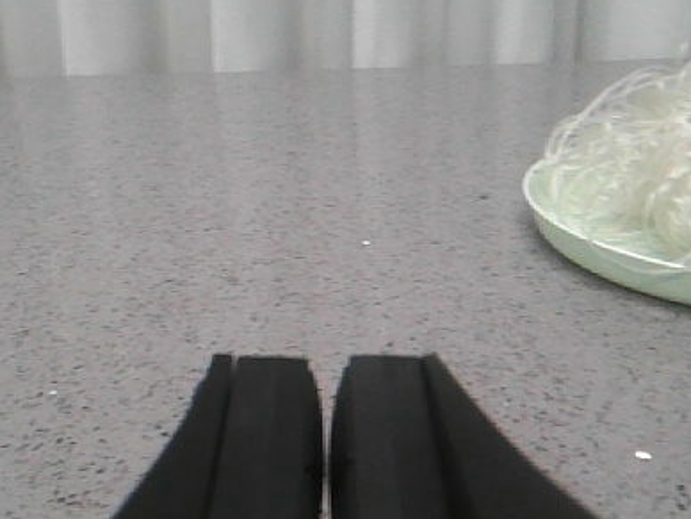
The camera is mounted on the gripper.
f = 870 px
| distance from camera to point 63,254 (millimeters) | 412 |
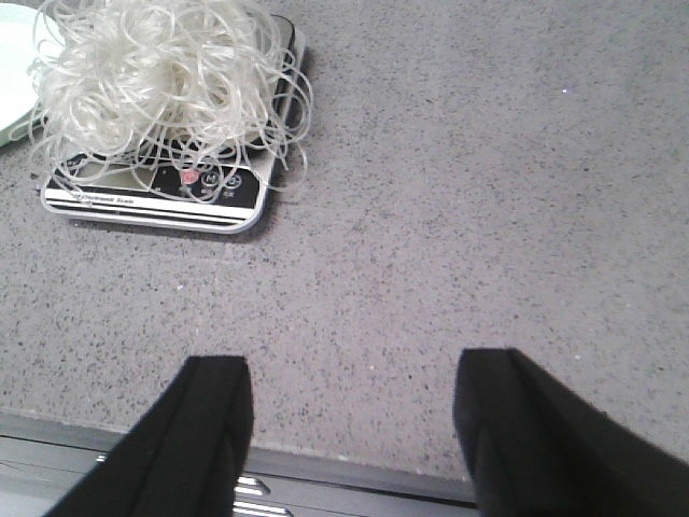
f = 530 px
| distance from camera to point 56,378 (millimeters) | 305 |
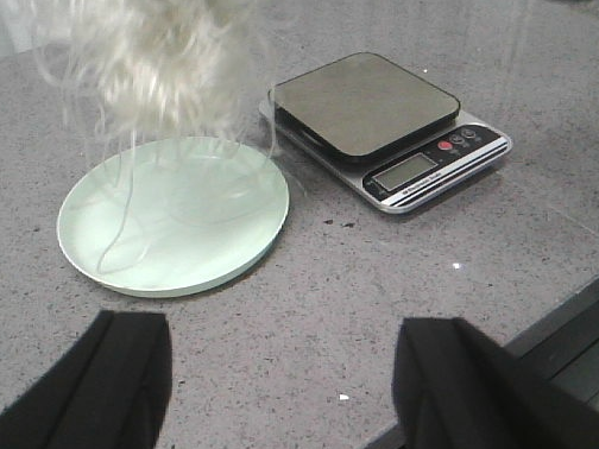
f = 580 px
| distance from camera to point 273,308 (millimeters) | 410 |
